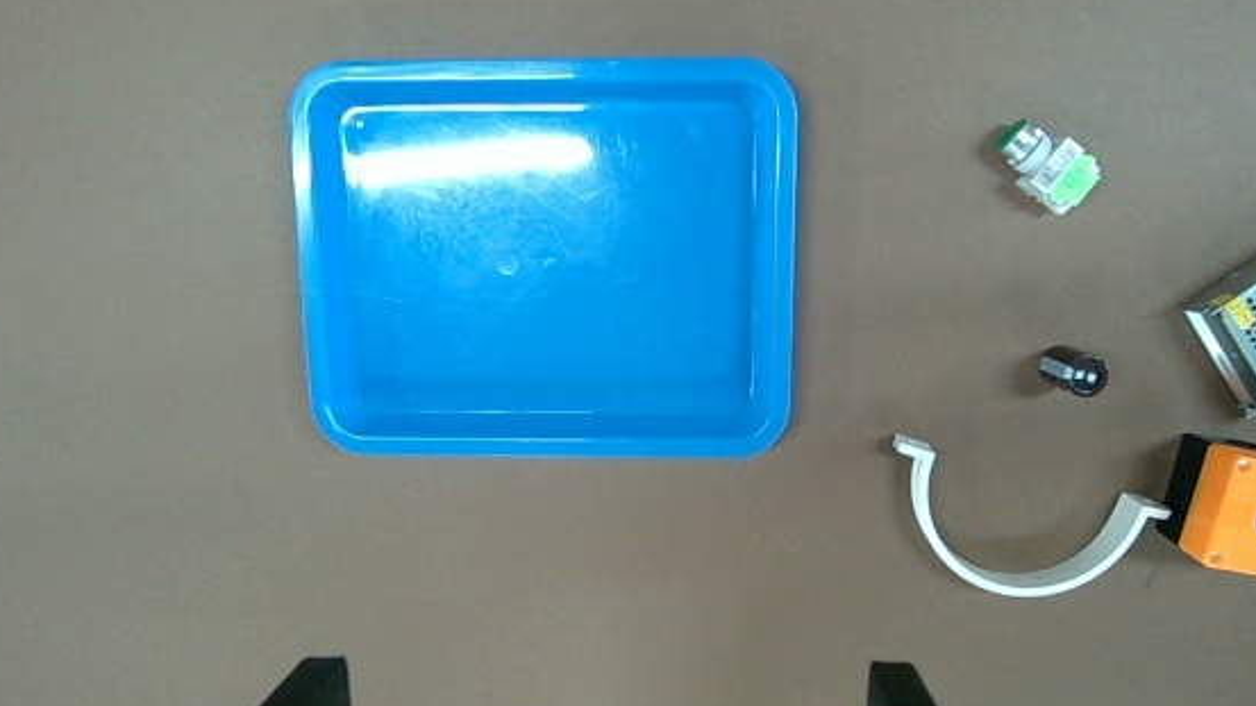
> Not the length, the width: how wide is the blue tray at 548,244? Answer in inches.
Approx. 13.0 inches
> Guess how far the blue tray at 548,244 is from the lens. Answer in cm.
Approx. 61.1 centimetres
